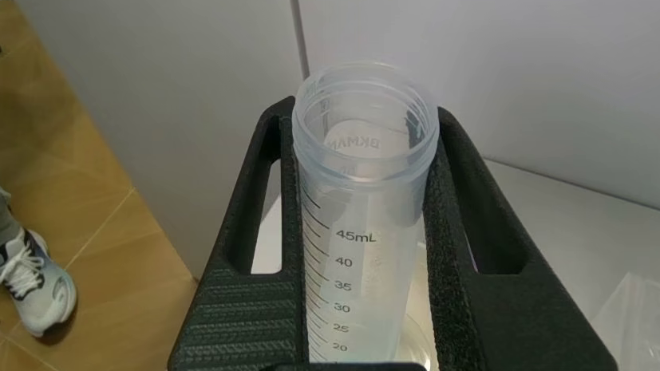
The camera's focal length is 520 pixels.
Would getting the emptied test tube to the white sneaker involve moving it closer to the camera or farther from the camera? Farther
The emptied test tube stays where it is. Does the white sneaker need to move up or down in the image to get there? Up
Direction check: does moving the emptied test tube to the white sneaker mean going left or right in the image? Left
